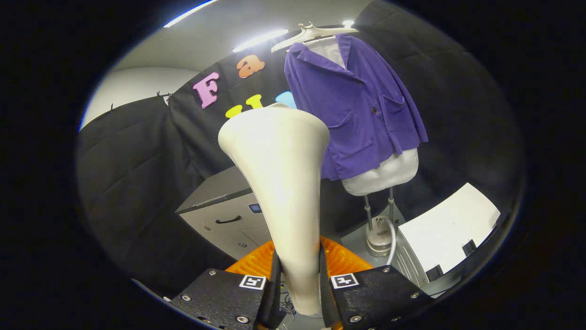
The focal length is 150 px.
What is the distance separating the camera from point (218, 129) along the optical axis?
97.8cm

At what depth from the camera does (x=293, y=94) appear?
1.514ft

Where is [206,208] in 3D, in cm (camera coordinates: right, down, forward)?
(-29.5, 16.3, 44.1)

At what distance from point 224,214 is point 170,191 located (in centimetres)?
72.4

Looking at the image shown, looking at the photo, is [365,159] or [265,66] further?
[265,66]

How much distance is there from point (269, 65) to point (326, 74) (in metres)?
0.647

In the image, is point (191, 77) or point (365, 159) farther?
point (191, 77)

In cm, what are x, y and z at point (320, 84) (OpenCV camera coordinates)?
(7.9, -27.4, 38.9)

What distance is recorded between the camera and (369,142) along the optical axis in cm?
37.5

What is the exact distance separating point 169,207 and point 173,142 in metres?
0.560

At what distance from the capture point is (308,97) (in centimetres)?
42.5

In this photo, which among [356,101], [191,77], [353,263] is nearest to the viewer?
[353,263]

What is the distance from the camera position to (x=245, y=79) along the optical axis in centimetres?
84.5

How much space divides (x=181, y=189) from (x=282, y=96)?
3.300 ft

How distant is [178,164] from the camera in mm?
922

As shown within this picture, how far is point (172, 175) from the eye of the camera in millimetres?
844

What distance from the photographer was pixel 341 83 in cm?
38.1

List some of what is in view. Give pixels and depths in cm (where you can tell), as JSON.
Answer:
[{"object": "grey cabinet", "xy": [227, 211], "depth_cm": 42.7}, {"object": "pale torso form", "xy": [384, 173]}, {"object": "purple corduroy jacket", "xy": [358, 105], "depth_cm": 38.3}, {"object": "white hanger", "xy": [311, 34]}]
